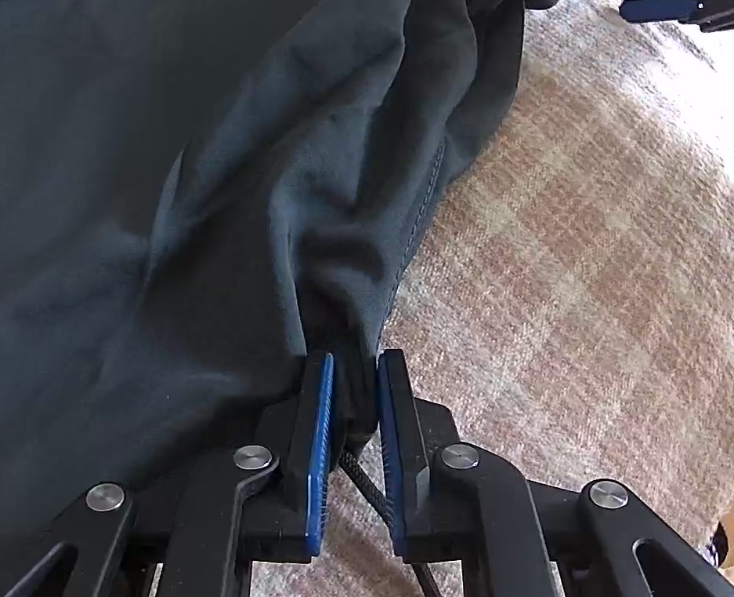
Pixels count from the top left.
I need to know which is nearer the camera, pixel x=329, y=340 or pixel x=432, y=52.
Pixel x=329, y=340.
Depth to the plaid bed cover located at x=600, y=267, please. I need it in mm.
Approximately 167 mm.
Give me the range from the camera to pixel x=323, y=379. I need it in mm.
Approximately 109 mm.
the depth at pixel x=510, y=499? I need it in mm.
Approximately 69 mm.
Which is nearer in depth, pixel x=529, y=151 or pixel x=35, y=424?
Pixel x=35, y=424.
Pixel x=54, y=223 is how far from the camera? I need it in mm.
Approximately 137 mm.
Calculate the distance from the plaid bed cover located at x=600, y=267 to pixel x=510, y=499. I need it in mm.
Approximately 125 mm.
